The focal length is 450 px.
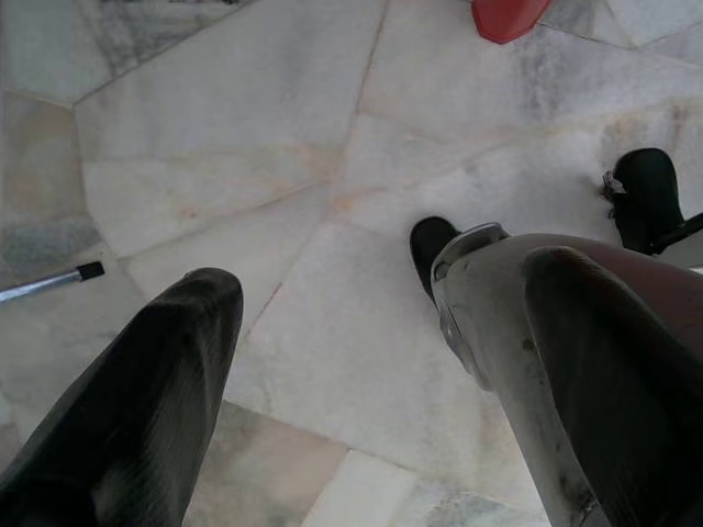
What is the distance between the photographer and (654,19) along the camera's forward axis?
0.548 m

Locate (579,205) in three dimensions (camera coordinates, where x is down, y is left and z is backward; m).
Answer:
(-0.078, -0.292, -0.584)

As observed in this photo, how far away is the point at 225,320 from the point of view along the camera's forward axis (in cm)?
8.9

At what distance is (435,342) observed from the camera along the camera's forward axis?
61.4cm

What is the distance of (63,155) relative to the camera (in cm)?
63.0

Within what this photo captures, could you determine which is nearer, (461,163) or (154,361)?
(154,361)

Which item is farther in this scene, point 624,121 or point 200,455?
point 624,121

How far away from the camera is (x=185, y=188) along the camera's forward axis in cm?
61.9

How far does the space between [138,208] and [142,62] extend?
198mm

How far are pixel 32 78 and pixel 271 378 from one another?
1.773 ft

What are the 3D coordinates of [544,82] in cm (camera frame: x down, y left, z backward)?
(-23.4, -23.9, -56.8)

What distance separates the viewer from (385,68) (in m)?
0.576

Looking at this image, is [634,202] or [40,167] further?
[40,167]

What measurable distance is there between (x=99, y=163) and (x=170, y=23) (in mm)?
216

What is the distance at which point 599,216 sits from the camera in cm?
58.4

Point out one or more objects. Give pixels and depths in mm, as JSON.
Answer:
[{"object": "pale marble floor", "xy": [286, 142], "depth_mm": 598}]

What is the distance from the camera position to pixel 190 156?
612 millimetres

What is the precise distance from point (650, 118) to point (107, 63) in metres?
0.723
